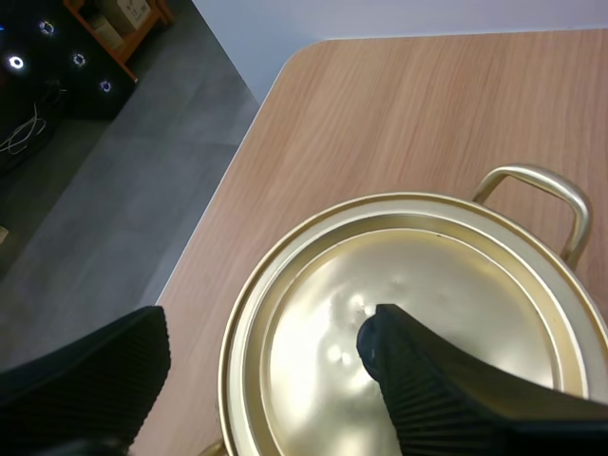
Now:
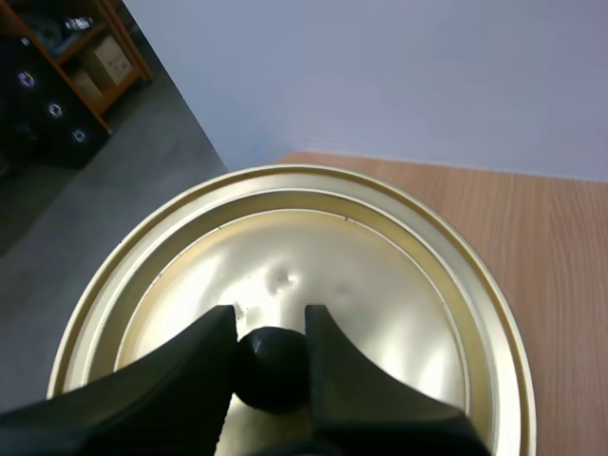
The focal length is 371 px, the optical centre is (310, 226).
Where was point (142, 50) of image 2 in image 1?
out of view
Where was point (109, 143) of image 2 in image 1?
[136, 92]
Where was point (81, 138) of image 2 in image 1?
[108, 88]
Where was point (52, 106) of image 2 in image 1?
[75, 56]
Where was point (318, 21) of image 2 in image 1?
out of view
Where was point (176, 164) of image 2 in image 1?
[203, 107]
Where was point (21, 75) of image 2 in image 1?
[40, 23]
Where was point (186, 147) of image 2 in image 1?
[212, 89]
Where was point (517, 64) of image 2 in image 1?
out of view
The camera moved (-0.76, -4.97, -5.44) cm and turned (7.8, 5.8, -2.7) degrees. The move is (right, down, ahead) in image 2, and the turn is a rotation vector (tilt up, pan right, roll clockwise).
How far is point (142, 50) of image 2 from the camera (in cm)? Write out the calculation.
In image 1: out of view, so can't triangulate
Depth ≈ 263.4 cm
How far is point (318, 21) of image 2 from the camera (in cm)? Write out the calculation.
In image 1: out of view, so can't triangulate
Depth ≈ 33.6 cm
